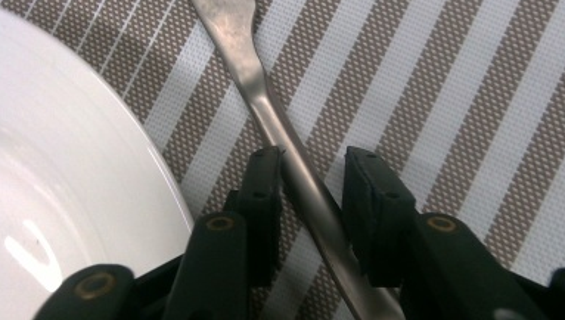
Q1. Now find how far the plate at (x=50, y=173) is from the striped mat at (x=449, y=101).
A) 0.13 m
B) 0.07 m
C) 0.04 m
D) 0.02 m
A1. A

Q2. Compute the depth of the knife at (x=285, y=137) in camera coordinates.
A) 0.05 m
B) 0.10 m
C) 0.02 m
D) 0.01 m
A2. B

Q3. Say how far the knife at (x=285, y=137) is from the spot at (x=39, y=90).
A) 0.03 m
B) 0.05 m
C) 0.07 m
D) 0.02 m
A3. C

Q4. Between the spot at (x=226, y=221) and the spot at (x=452, y=227), how far is it?
A) 0.05 m
B) 0.02 m
C) 0.03 m
D) 0.08 m
A4. A

Q5. depth of the plate at (x=50, y=173)
A) 0.23 m
B) 0.09 m
C) 0.15 m
A5. B

Q6. Report the depth value at the striped mat at (x=449, y=101).
A) 0.11 m
B) 0.17 m
A6. A

